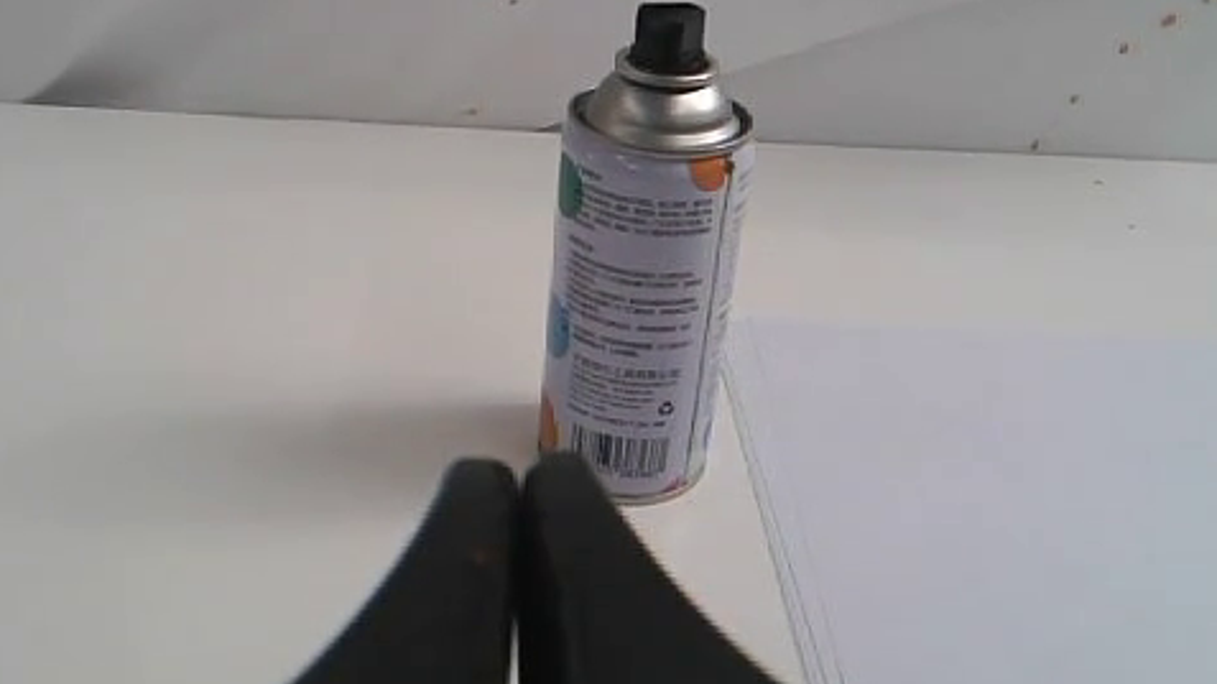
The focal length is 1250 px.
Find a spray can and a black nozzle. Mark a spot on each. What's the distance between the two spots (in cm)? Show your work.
Spray can: pixel (656, 146), depth ≈ 36.9 cm
Black nozzle: pixel (669, 39), depth ≈ 37.7 cm
Gap across the image ≈ 3.3 cm
Depth gap = 37.7 − 36.9 = 0.8 cm
Distance = √(gap across the image² + depth gap²) = √(3.3² + 0.8²) = 3.4 cm
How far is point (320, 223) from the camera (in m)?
0.599
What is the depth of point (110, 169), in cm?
64.1
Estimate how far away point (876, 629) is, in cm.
38.7
